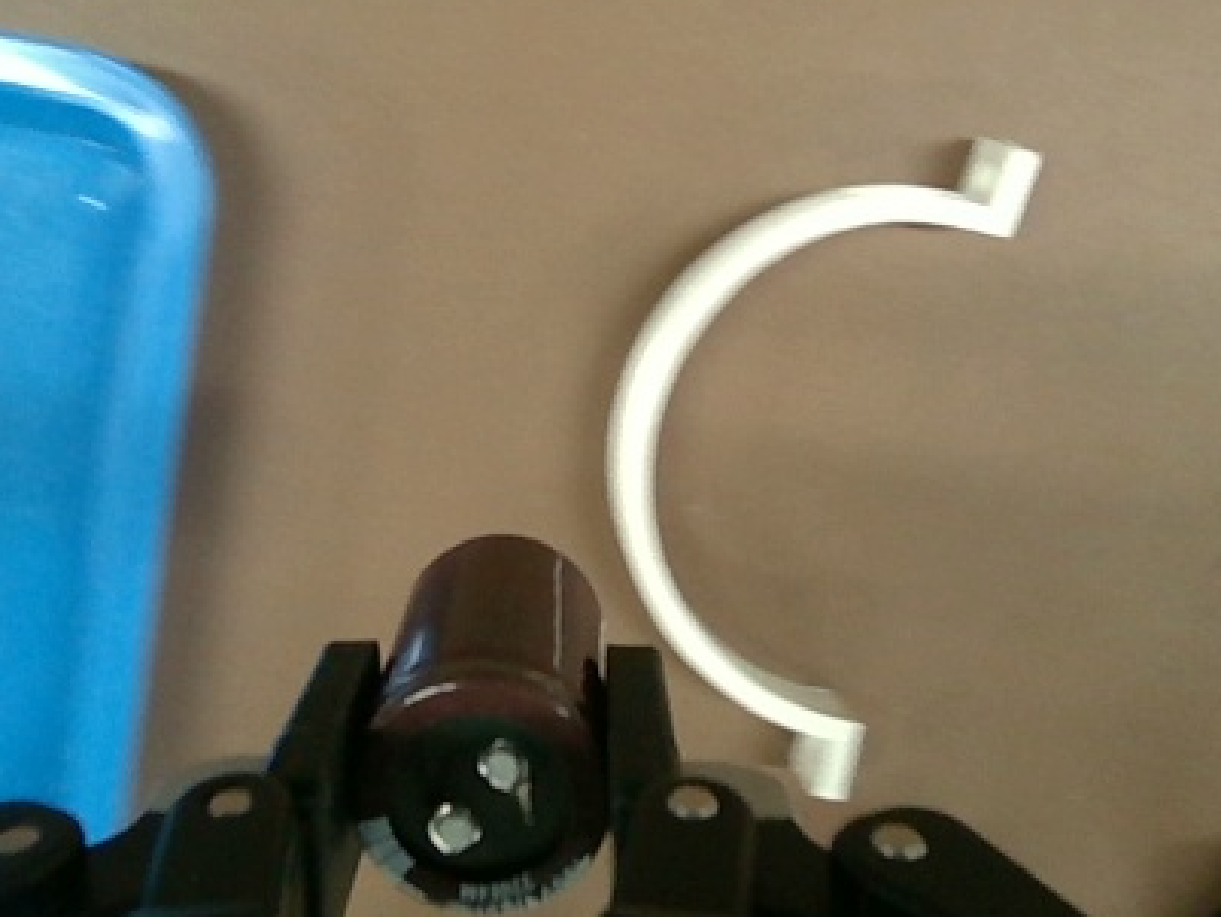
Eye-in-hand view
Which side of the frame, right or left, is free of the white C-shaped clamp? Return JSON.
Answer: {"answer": "left"}
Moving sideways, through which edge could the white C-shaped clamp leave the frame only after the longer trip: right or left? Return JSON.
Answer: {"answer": "left"}
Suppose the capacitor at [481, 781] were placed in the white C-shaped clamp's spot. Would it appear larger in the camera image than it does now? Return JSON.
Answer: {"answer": "no"}
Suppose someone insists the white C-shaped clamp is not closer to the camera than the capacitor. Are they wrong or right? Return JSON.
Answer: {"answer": "right"}
